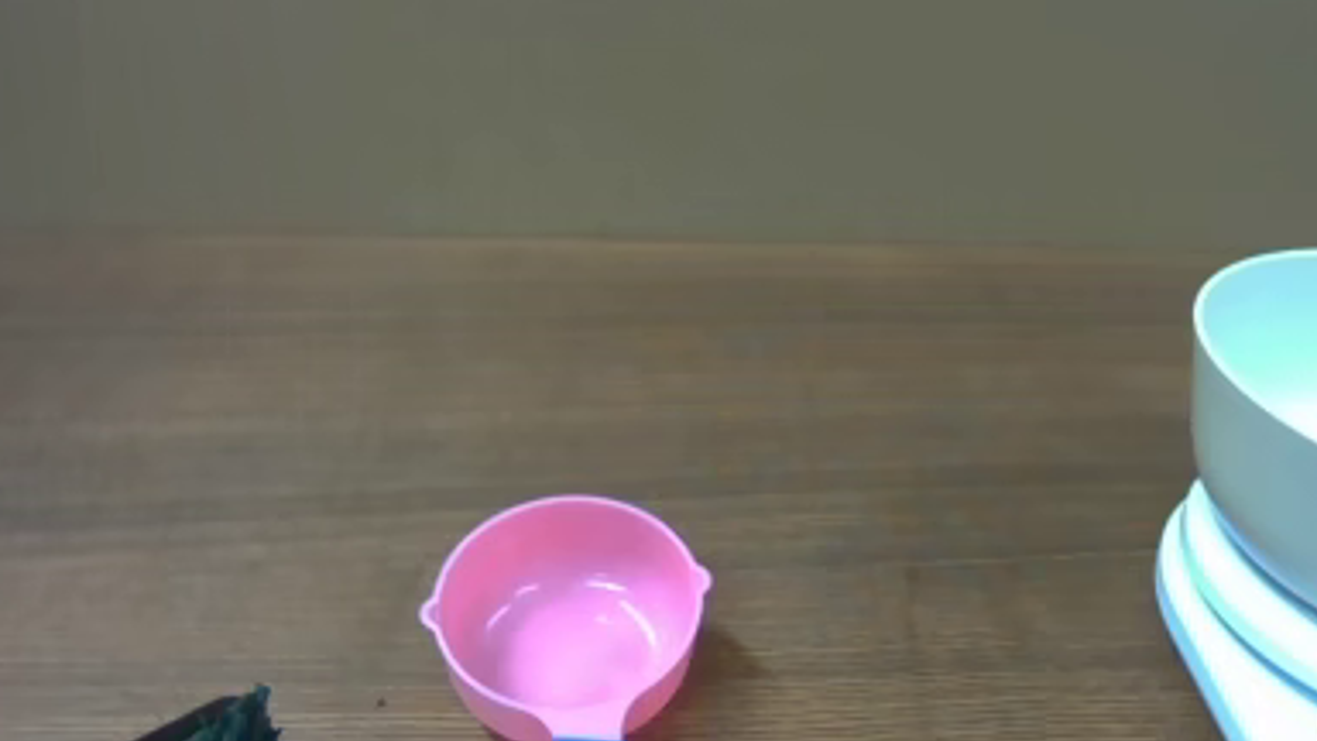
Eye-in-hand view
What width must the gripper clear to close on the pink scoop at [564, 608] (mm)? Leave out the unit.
75
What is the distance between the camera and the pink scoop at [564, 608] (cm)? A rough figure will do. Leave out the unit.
34
